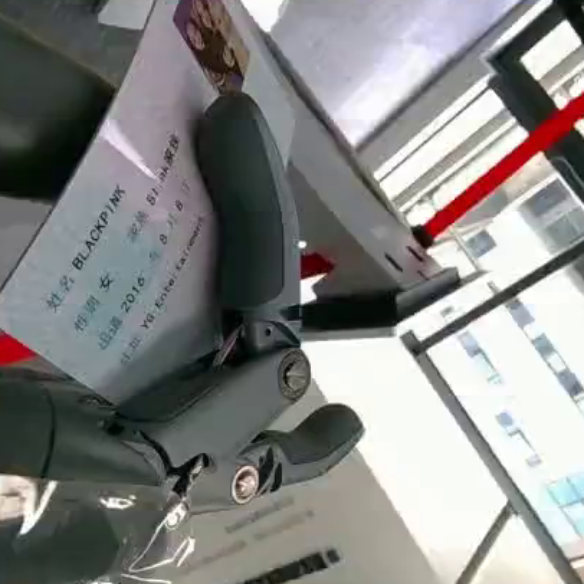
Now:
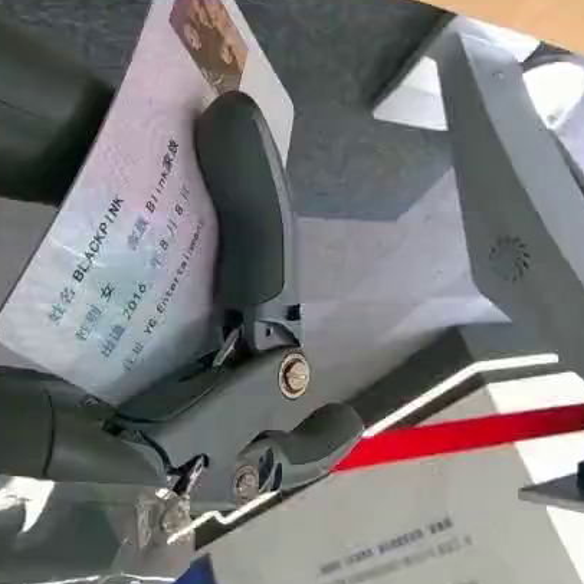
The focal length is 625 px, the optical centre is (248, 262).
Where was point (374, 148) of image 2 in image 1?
[105, 53]
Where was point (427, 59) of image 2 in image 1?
out of view
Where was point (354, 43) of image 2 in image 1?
out of view
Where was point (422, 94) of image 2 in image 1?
out of view
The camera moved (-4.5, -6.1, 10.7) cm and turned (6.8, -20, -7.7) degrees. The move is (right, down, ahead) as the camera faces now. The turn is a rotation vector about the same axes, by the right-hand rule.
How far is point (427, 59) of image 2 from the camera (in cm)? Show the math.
Match in image 1: out of view, so can't triangulate
Depth by eye ≈ 135.9 cm
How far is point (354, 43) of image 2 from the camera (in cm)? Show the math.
Match in image 1: out of view, so can't triangulate
Depth by eye ≈ 130.5 cm
